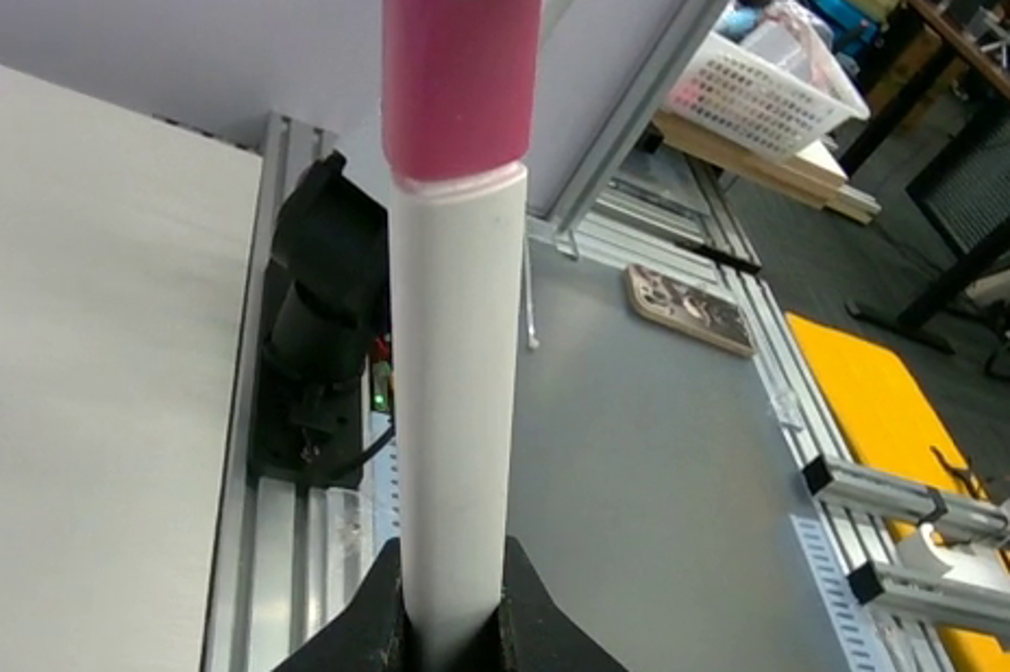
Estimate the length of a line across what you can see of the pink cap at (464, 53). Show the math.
Real size ≈ 1.3 cm
Edges: (384, 53), (536, 53)
Size in pixels = 536 - 384 = 152 px
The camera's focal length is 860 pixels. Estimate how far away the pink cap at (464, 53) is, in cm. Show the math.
Depth = focal length · real size / size in pixels = 860 · 1.3 / 152 = 7.4 cm
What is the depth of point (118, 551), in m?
0.437
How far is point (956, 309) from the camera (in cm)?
389.6
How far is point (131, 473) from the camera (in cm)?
47.0
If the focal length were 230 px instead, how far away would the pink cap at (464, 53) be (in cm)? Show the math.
Depth = focal length · real size / size in pixels = 230 · 1.3 / 152 = 2.0 cm
